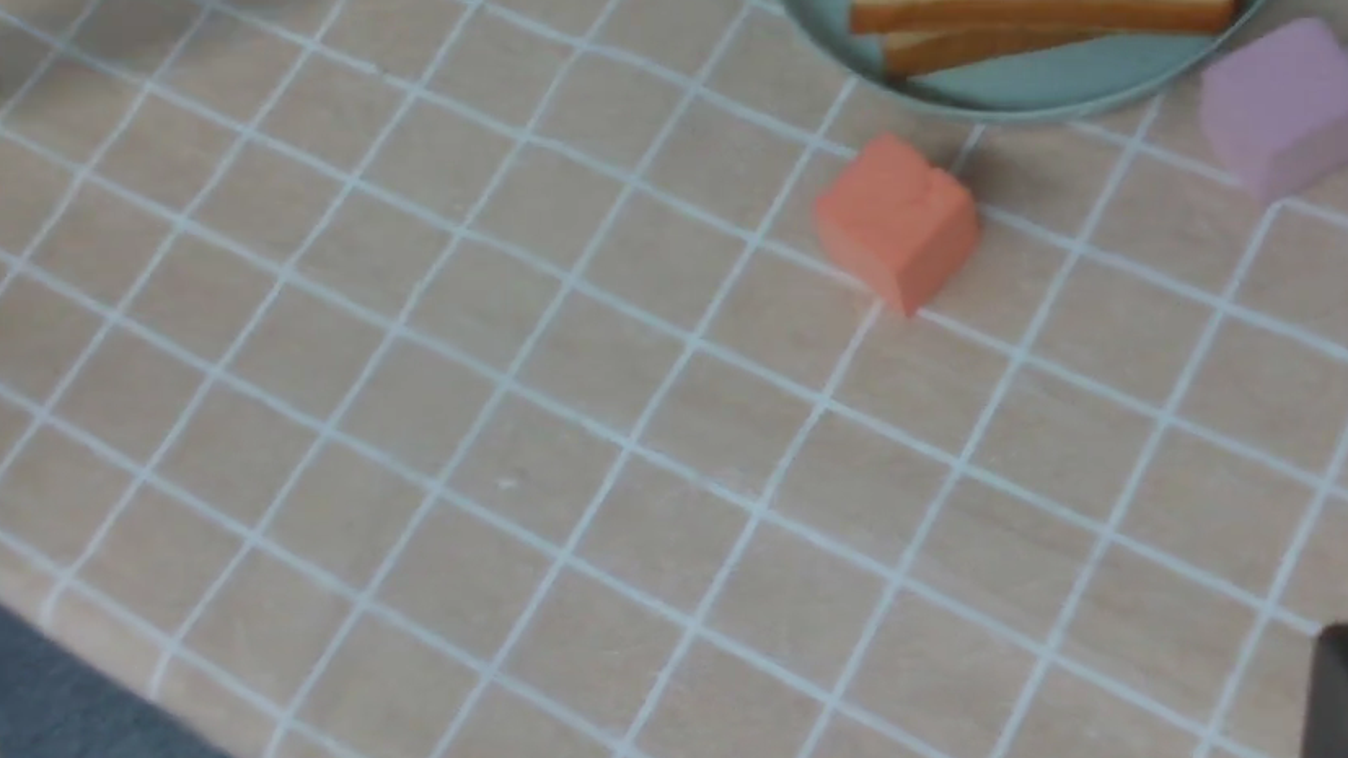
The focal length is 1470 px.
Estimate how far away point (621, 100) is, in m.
0.526
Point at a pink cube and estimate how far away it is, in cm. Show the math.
Location: (1290, 93)
Edge pixels: (1248, 44), (1325, 173)
Size in pixels = √((1325 − 1248)² + (173 − 44)²) = 150 px
Actual size ≈ 4.6 cm
Distance from the camera = focal length × actual size ÷ size in pixels = 1470 × 4.6 ÷ 150 = 45.1 cm
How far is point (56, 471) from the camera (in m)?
0.514
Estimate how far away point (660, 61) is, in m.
0.530
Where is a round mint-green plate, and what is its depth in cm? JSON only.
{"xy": [1071, 80], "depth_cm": 49.1}
